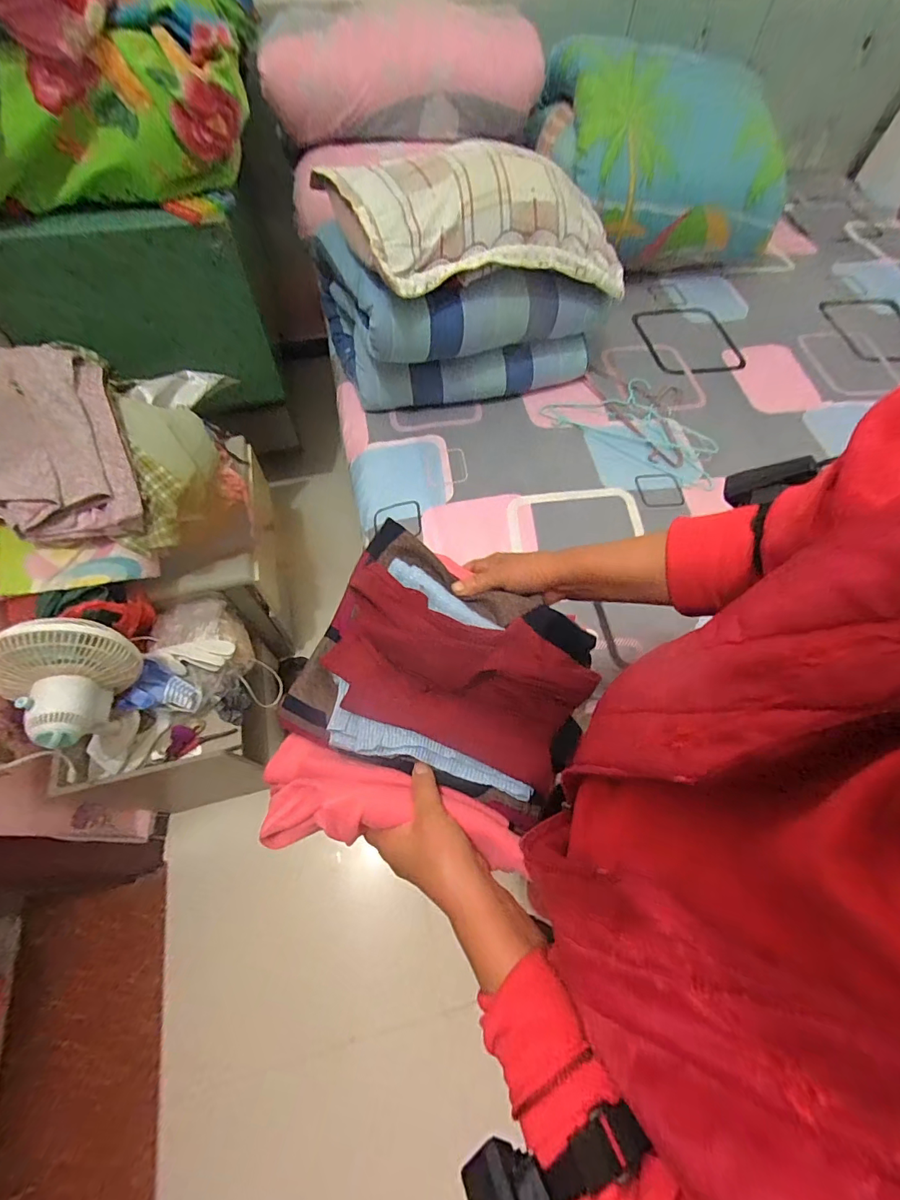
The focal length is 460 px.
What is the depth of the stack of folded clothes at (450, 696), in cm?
43.9
